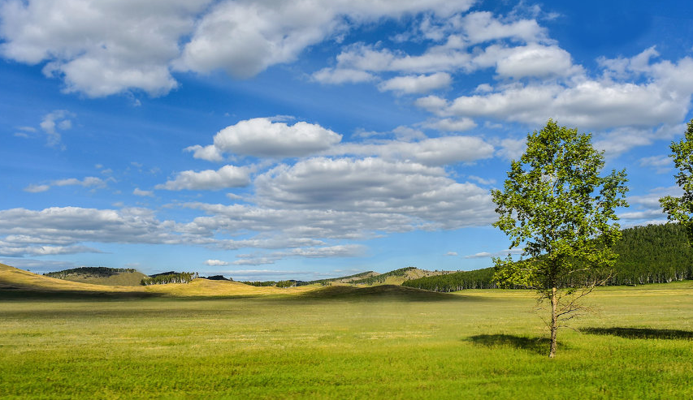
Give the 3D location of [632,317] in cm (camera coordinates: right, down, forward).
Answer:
(3252, 1341, 5937)

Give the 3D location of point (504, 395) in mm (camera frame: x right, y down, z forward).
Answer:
(5815, 7233, 19249)

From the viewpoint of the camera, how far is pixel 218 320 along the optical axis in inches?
2398

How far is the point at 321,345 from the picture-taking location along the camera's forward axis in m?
34.9

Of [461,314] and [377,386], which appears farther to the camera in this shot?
[461,314]

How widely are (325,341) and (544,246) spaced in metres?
16.6

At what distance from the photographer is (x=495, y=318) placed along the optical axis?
2448 inches

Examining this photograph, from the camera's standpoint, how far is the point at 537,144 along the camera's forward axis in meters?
29.7

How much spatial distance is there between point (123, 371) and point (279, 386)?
335 inches

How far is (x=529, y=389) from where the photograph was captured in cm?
2016

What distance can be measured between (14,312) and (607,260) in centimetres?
7826

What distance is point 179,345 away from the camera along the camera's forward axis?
3563 cm

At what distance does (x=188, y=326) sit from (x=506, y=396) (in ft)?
132

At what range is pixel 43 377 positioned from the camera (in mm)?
22142

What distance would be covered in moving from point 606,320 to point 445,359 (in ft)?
119

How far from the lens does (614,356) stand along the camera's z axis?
91.3 ft

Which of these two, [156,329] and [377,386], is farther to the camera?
[156,329]

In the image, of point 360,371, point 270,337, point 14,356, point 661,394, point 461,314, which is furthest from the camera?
point 461,314

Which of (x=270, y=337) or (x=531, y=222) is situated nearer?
(x=531, y=222)

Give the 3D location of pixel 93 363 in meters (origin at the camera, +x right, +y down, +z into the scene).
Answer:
(-12.87, 8.34, 26.11)

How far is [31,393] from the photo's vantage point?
756 inches

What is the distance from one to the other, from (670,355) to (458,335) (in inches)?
604

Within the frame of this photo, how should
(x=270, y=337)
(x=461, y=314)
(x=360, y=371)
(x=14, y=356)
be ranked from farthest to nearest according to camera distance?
1. (x=461, y=314)
2. (x=270, y=337)
3. (x=14, y=356)
4. (x=360, y=371)
